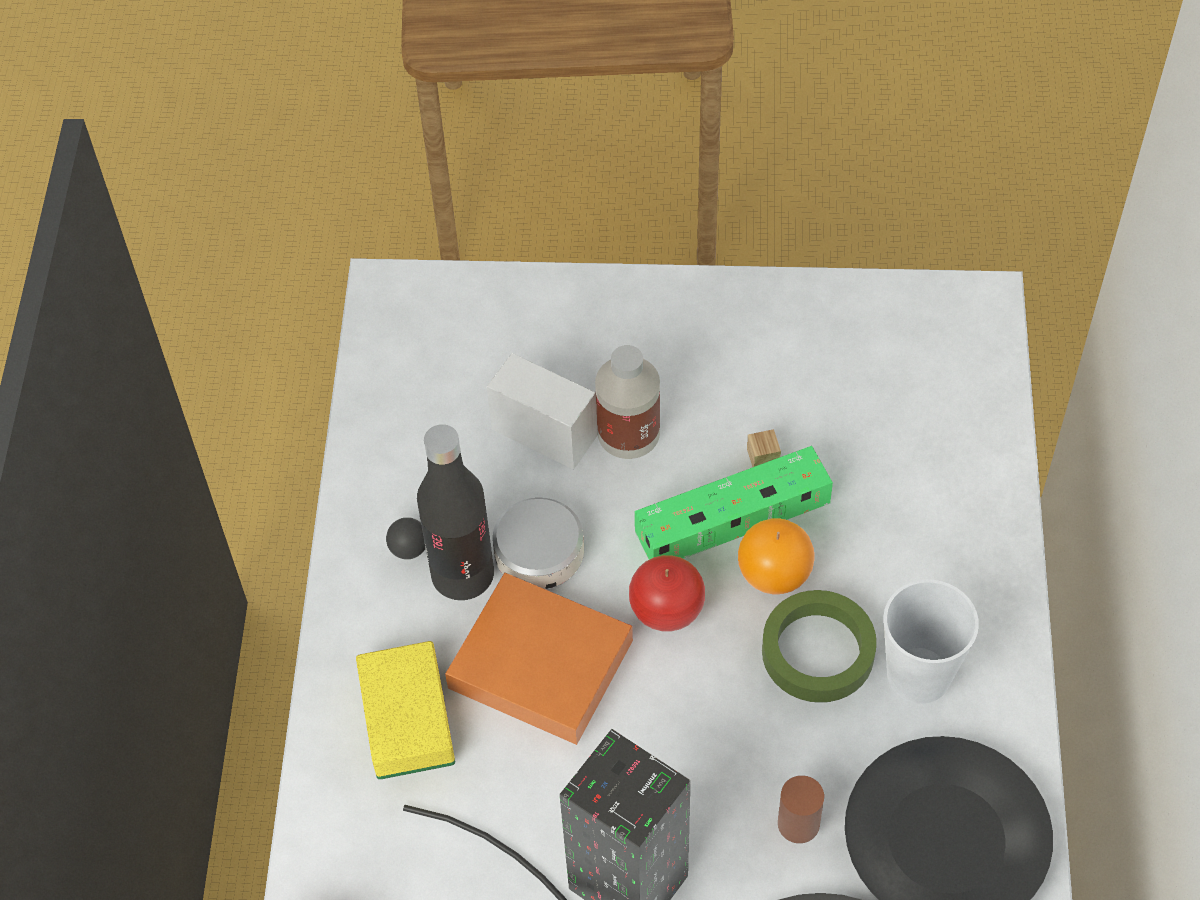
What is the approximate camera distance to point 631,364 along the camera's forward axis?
1986 mm

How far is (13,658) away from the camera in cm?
189.7

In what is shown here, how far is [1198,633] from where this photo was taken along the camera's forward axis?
1765mm

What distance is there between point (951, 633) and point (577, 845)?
409 millimetres

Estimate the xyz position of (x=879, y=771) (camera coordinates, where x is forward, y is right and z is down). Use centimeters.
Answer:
(187.7, 24.6, 28.3)

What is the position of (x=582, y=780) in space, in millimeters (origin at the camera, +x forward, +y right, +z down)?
(1677, -14, 260)

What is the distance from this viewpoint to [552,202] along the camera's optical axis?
3259 mm

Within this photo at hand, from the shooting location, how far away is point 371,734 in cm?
188.6

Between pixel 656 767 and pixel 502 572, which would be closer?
pixel 656 767

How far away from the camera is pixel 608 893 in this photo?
5.839 feet

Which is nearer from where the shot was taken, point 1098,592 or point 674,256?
point 1098,592

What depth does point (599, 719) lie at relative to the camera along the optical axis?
1.929 meters

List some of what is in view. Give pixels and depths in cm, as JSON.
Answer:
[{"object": "cup", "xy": [929, 635], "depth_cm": 193.8}, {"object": "cylinder", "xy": [800, 809], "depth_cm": 181.2}]

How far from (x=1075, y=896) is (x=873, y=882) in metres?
0.558

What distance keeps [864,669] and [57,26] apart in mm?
2120

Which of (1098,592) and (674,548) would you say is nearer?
(674,548)

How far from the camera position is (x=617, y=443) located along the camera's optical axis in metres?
2.060

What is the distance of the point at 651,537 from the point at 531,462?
0.539 feet
